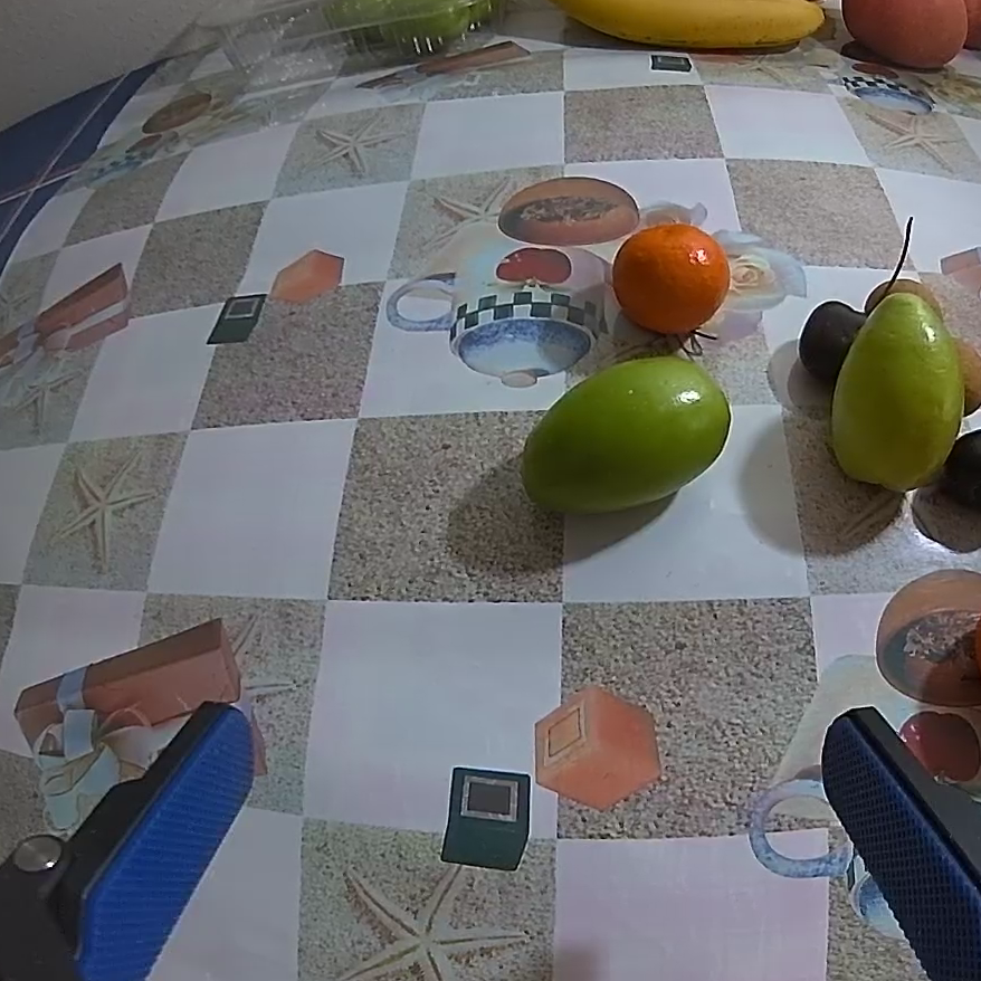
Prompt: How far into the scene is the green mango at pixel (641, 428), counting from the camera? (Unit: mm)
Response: The green mango at pixel (641, 428) sits about 165 mm away.

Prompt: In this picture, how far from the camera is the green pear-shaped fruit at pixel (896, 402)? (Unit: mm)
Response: 155 mm.

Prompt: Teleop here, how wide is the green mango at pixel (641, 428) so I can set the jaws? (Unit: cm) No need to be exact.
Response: 4 cm or so.

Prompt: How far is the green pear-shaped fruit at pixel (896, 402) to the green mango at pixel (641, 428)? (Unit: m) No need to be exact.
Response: Just about 0.07 m.

